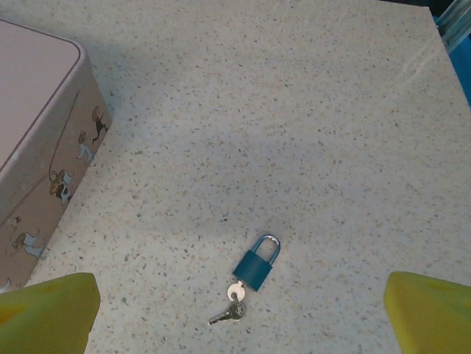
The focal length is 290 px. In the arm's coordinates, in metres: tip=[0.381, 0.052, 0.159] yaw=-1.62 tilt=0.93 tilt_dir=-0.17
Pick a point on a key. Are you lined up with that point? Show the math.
Key: pixel (232, 310)
Going straight down, the gripper lands at: (211, 307)
Error right in the image ≈ 0.016 m
Error up in the image ≈ -0.002 m
Image right, in the arm's axes = (cos(yaw), sin(yaw)) = (cos(-1.62), sin(-1.62)) = (-0.049, -0.999)
Image up, in the arm's axes = (-sin(yaw), cos(yaw)) = (0.999, -0.049)
Move = error right * image right + error up * image up = 0.016 * (-0.049, -0.999) + (-0.002) * (0.999, -0.049) = (-0.003, -0.016) m
New position = tip + move = (0.381, 0.052) + (-0.003, -0.016) = (0.378, 0.036) m
Distance to move = sqrt((-0.003)^2 + (-0.016)^2) = 0.016 m
Lined up (within 0.02 m)? 0.016 < 0.02, so yes
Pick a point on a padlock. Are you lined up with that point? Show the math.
Padlock: pixel (257, 266)
Going straight down, the gripper lands at: (211, 307)
Error right in the image ≈ 0.036 m
Error up in the image ≈ 0.030 m
Image right, in the arm's axes = (cos(yaw), sin(yaw)) = (cos(-1.62), sin(-1.62)) = (-0.049, -0.999)
Image up, in the arm's axes = (-sin(yaw), cos(yaw)) = (0.999, -0.049)
Move = error right * image right + error up * image up = 0.036 * (-0.049, -0.999) + 0.030 * (0.999, -0.049) = (0.028, -0.037) m
New position = tip + move = (0.381, 0.052) + (0.028, -0.037) = (0.409, 0.015) m
Distance to move = sqrt(0.028^2 + (-0.037)^2) = 0.046 m
Lined up (within 0.02 m)? 0.046 >= 0.02, so no
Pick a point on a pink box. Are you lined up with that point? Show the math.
Pink box: pixel (37, 169)
Going straight down, the gripper lands at: (211, 307)
Error right in the image ≈ -0.122 m
Error up in the image ≈ 0.080 m
Image right, in the arm's axes = (cos(yaw), sin(yaw)) = (cos(-1.62), sin(-1.62)) = (-0.049, -0.999)
Image up, in the arm's axes = (-sin(yaw), cos(yaw)) = (0.999, -0.049)
Move = error right * image right + error up * image up = -0.122 * (-0.049, -0.999) + 0.080 * (0.999, -0.049) = (0.086, 0.118) m
New position = tip + move = (0.381, 0.052) + (0.086, 0.118) = (0.467, 0.170) m
Distance to move = sqrt(0.086^2 + 0.118^2) = 0.146 m
Lined up (within 0.02 m)? 0.146 >= 0.02, so no
